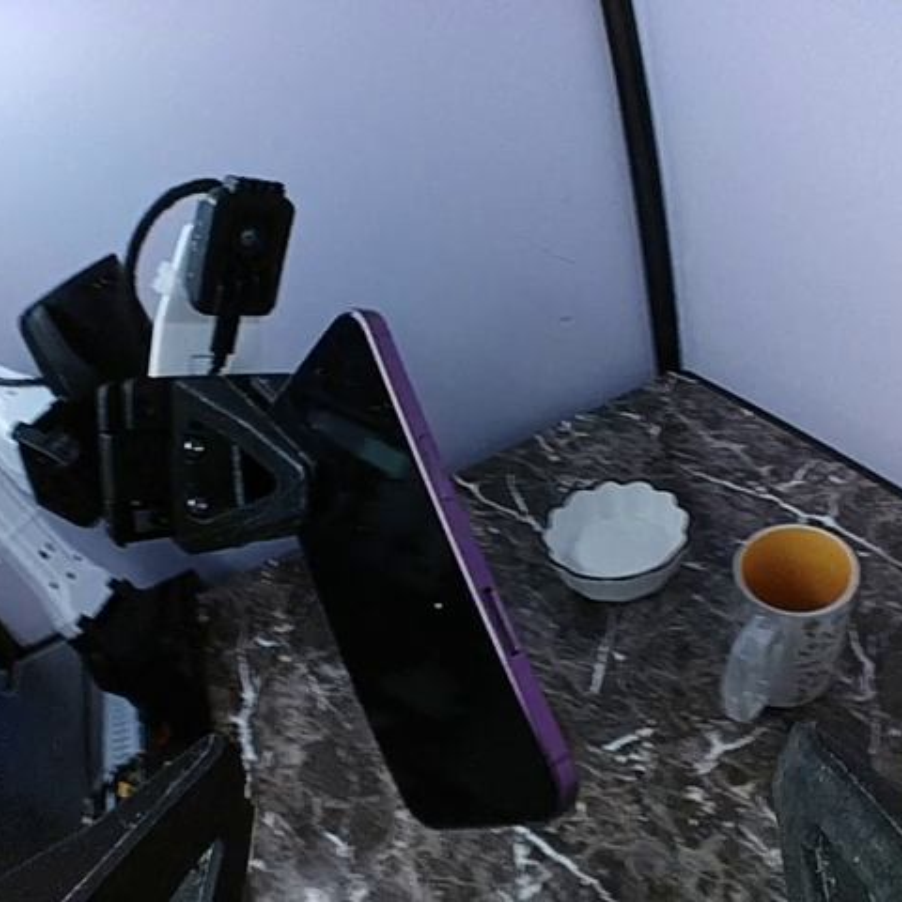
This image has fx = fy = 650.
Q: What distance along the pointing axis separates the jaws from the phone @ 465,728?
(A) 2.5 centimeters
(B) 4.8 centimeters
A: B
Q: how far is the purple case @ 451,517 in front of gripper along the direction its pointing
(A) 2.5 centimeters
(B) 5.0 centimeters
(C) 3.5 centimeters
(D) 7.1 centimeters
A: D
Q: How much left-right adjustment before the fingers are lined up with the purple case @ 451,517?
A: left by 1.5 centimeters
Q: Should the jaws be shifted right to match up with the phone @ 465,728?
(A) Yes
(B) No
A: B
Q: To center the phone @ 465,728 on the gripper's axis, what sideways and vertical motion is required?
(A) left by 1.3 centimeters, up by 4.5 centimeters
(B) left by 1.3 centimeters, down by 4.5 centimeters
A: B
